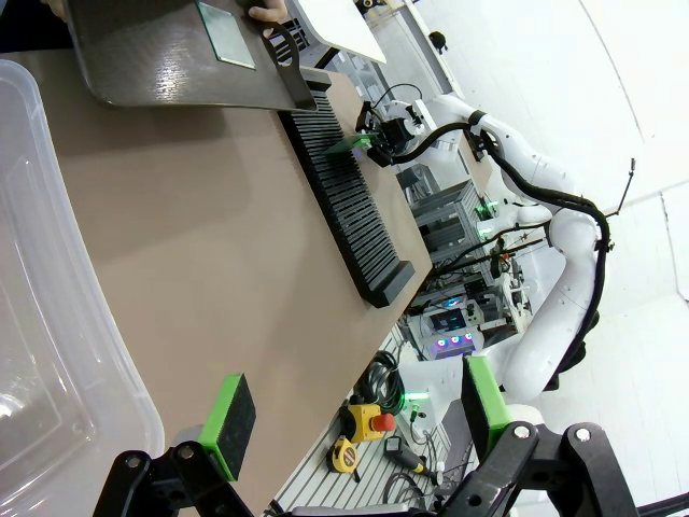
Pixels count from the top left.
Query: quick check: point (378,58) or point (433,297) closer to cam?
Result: Point (378,58) sits closer.
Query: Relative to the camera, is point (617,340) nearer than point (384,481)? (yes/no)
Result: no
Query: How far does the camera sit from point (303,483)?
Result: The depth is 0.64 meters.
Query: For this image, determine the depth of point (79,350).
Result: It's about 0.26 meters away.
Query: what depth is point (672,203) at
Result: It's 3.13 meters away.
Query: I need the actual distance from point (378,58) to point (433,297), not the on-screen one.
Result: The distance is about 1.99 meters.
